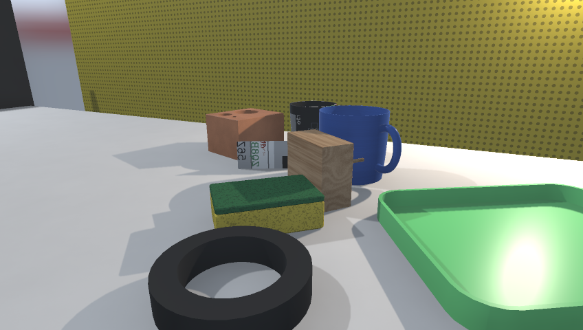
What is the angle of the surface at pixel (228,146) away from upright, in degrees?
~0 deg
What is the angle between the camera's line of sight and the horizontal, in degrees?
~17 deg
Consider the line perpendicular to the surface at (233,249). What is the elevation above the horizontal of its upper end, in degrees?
~0 deg
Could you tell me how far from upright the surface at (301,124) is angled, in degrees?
~3 deg
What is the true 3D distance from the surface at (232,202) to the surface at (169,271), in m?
~0.10m
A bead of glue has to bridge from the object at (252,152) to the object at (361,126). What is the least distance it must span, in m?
~0.03m
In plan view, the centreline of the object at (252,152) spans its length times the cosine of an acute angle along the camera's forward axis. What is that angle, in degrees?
~89 deg
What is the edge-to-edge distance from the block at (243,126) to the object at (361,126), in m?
~0.12m
